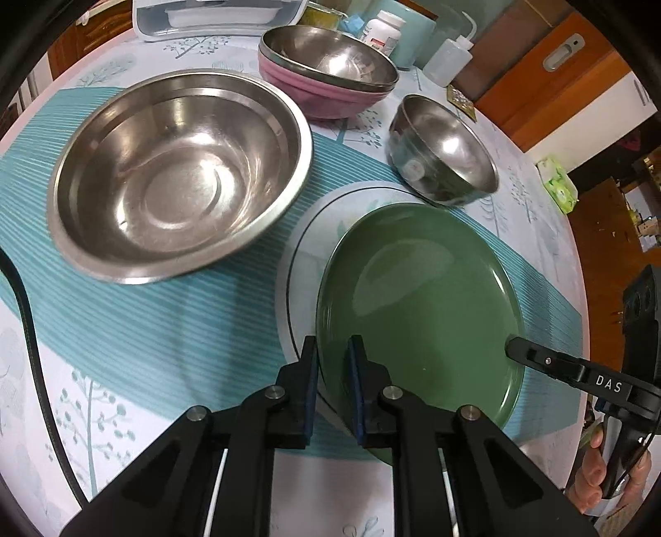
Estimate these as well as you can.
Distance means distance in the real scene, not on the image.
<question>Measure the spot at pixel 224,295 to the spot at pixel 371,329, straight line.</question>
<answer>0.08 meters</answer>
<question>Estimate the camera's range to the spot at pixel 234,372.</question>
<answer>0.12 meters</answer>
<question>Which of the spot at pixel 514,117 and the spot at pixel 241,190 is at the front, depth-wise?</question>
<answer>the spot at pixel 241,190</answer>
<question>Please determine how far apart the spot at pixel 330,291 and the spot at pixel 514,117 are.</question>
<answer>0.63 meters</answer>
<question>Depth estimate for the spot at pixel 330,291, please.</question>
<answer>0.13 meters</answer>
